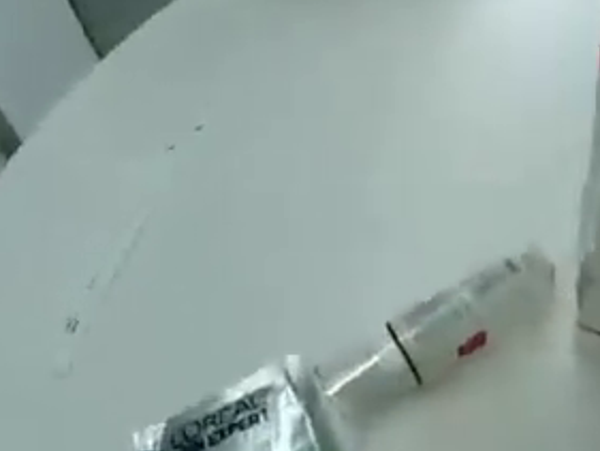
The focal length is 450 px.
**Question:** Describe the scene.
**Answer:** A pale table with a curved edge fills most of the view. Near the bottom are a shiny silver item with dark lettering and a pale, tube-like container with a dark band and a red mark. Part of another pale object shows at the right edge, and the image is somewhat blurry.

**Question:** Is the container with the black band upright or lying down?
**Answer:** lying down

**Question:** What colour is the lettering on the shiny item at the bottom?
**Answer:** The lettering is black.

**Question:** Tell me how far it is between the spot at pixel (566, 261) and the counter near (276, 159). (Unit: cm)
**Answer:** 23.8

